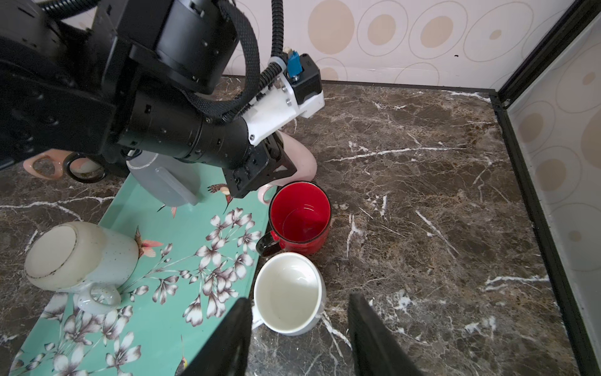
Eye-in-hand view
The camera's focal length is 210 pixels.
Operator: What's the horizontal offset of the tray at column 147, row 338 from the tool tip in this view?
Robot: From here, 22.4 cm to the left.
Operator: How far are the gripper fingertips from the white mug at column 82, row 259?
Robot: 34.4 cm, roughly.
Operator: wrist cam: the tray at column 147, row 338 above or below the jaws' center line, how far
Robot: You need 23.4 cm down.
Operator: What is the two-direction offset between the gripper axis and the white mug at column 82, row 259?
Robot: Move 29.0 cm to the left and 11.7 cm down.
